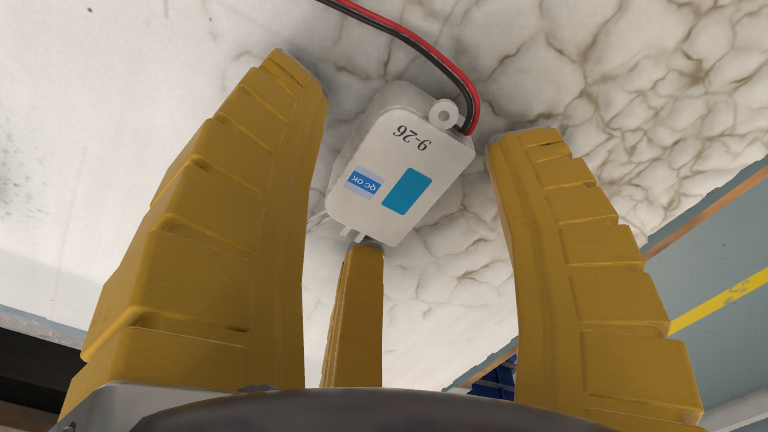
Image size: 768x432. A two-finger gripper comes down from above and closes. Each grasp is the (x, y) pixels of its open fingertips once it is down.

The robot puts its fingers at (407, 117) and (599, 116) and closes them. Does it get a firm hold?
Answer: No

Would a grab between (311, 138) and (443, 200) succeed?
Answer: Yes

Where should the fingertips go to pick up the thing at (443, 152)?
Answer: [[323, 110], [472, 173]]

